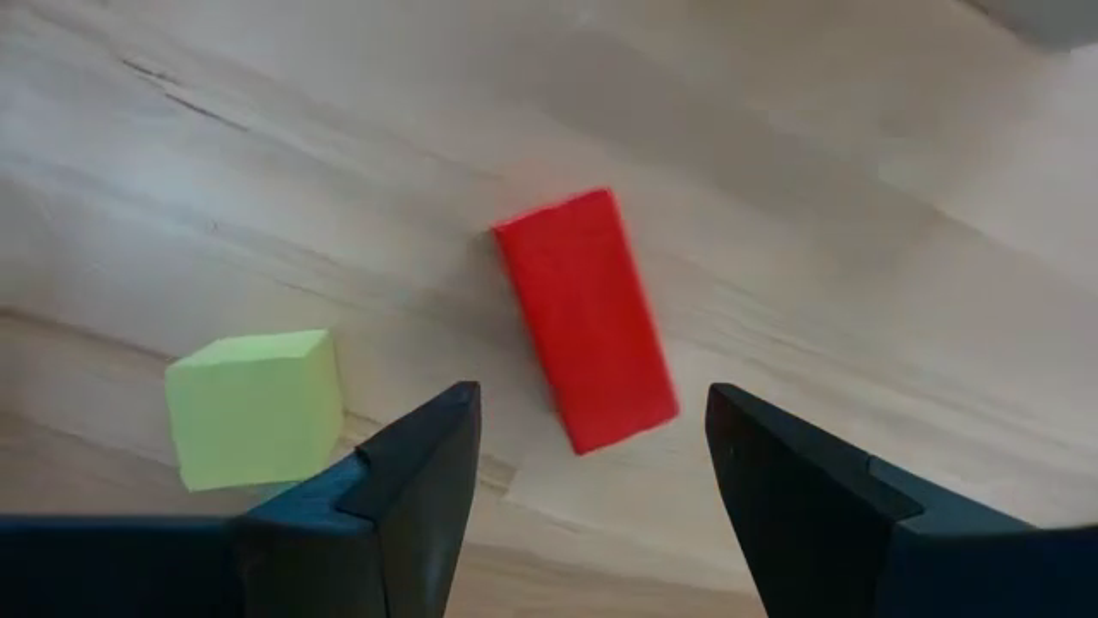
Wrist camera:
Input: open gripper how much for the red bar? Give it in inches. Reply in plain English.
Output: Probably around 1.1 inches.
Input: How long is the red bar in reality? Give it in inches. Reply in plain English.
Output: I make the red bar about 2.3 inches.
Input: Range to the yellow-green cube? Give it in inches. Reply in plain English.
Output: 4.8 inches, roughly.
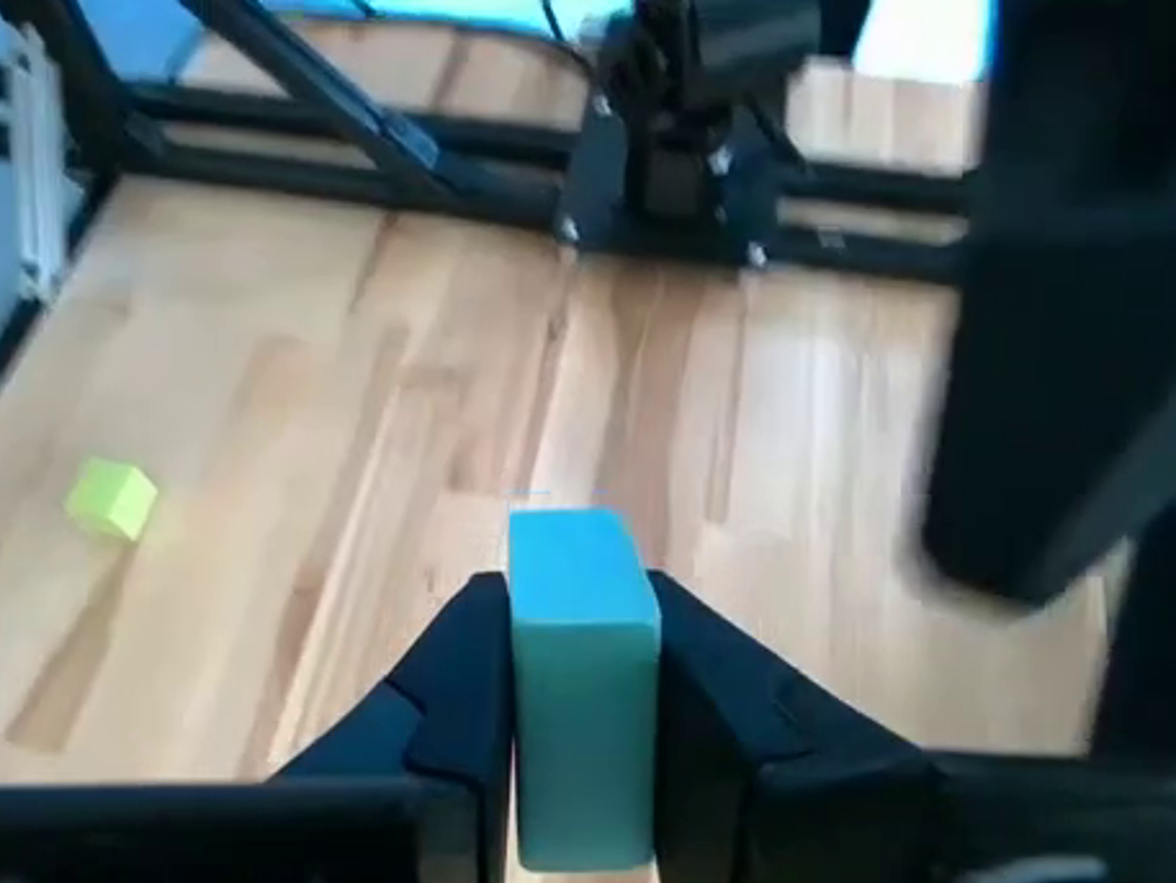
Input: open gripper how much for the yellow-green block seen at (111,498)? Give it in inches. Reply in plain English.
Output: Probably around 1.5 inches.
Input: Range to the teal block seen at (577,668)? Give it in inches. Reply in plain English.
Output: 3.2 inches, roughly.
